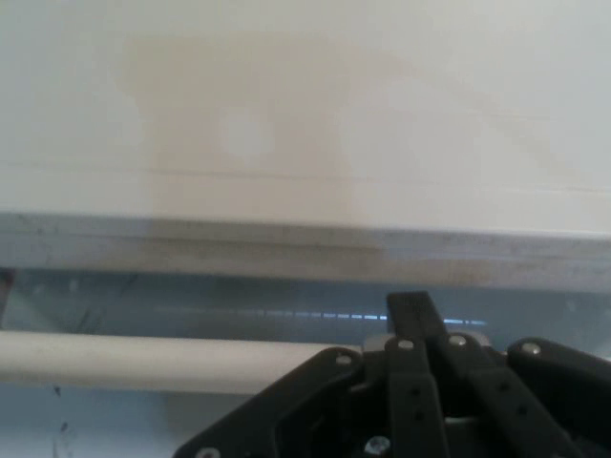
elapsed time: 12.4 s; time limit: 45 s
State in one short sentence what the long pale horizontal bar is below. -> The bar is below the edge of a flat white surface.
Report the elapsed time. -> 12.4 s
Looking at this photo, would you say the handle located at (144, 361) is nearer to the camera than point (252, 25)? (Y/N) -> Y.
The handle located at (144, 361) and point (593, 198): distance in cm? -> 17.2 cm.
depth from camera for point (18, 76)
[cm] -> 23.5 cm.
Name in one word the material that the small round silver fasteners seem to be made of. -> Metal
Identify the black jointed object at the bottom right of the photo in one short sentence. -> It is a robot gripper.
